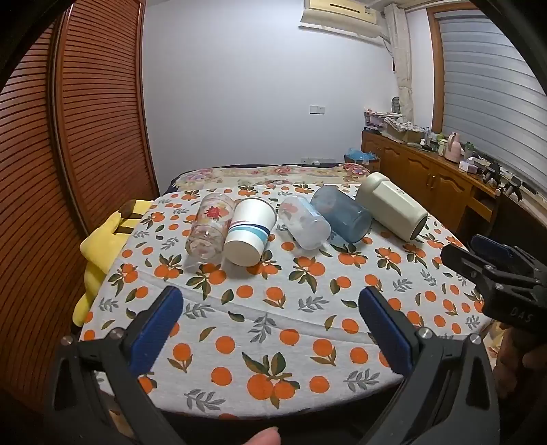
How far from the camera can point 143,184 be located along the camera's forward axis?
1083mm

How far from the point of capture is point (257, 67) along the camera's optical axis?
5.550 ft

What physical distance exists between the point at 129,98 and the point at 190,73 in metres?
1.19

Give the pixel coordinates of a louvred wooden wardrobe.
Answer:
(85, 136)

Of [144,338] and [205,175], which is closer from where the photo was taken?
[144,338]

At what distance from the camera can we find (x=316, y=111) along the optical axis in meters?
2.03

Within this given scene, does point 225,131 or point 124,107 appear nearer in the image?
point 124,107

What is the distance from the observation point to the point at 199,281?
26.5 centimetres

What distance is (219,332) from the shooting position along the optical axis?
0.669ft

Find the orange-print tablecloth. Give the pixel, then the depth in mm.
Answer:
[273, 325], 215 mm

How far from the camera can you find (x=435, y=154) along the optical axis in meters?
1.38

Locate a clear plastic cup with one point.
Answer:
[304, 221]

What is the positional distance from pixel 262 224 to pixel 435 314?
0.28 meters

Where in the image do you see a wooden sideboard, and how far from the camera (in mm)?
(427,174), 1310 mm

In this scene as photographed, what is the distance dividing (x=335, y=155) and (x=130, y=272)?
250.2 centimetres

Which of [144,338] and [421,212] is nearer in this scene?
[144,338]

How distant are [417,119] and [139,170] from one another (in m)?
2.60

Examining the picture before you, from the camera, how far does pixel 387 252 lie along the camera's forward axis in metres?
0.32

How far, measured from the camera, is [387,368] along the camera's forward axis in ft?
0.52

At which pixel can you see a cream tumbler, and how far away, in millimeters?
(391, 211), 331 millimeters

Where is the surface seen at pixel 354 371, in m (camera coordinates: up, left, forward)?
(-0.144, -0.083, 0.163)

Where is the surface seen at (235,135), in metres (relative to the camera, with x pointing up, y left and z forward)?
(0.995, 0.390, 2.086)

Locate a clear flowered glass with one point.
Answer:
[210,227]
